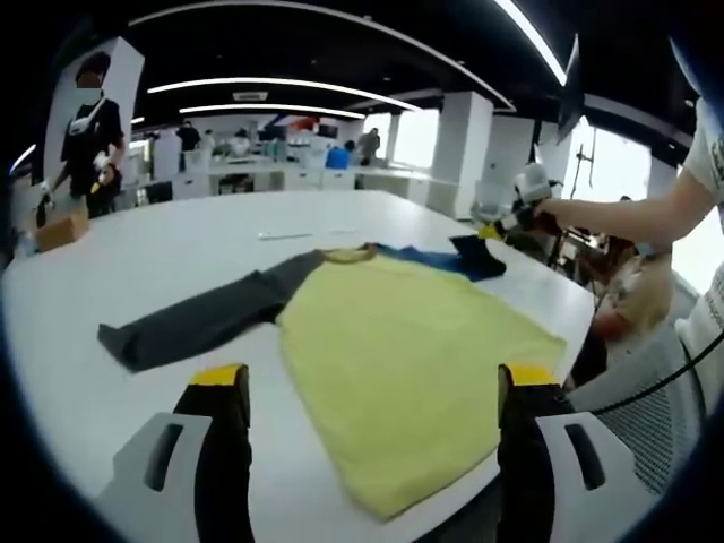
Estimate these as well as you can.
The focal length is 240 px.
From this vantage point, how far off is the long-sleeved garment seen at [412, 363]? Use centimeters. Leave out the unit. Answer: 24.7
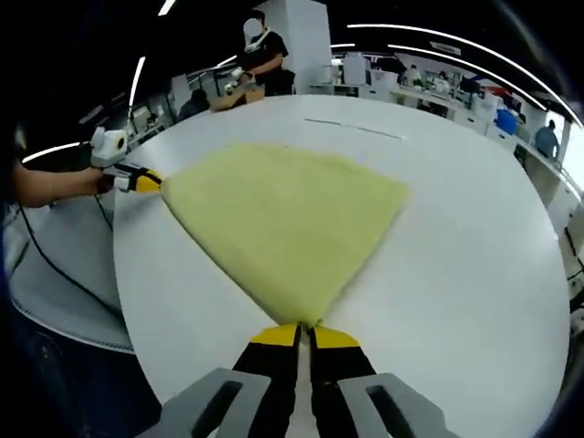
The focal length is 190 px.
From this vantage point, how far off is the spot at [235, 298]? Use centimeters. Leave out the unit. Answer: 14.5
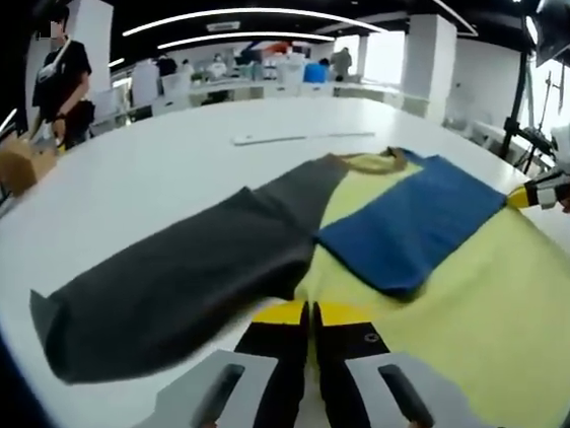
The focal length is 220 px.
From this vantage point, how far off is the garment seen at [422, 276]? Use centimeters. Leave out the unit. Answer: 12.0
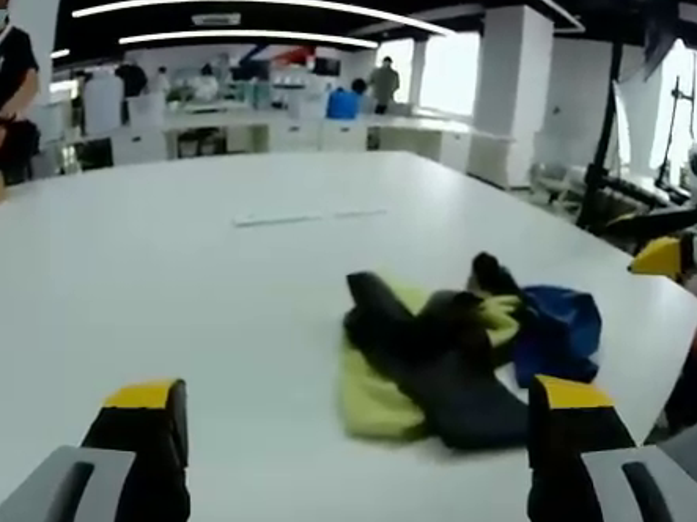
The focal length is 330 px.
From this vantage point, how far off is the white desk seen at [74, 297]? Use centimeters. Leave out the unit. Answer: 30.8
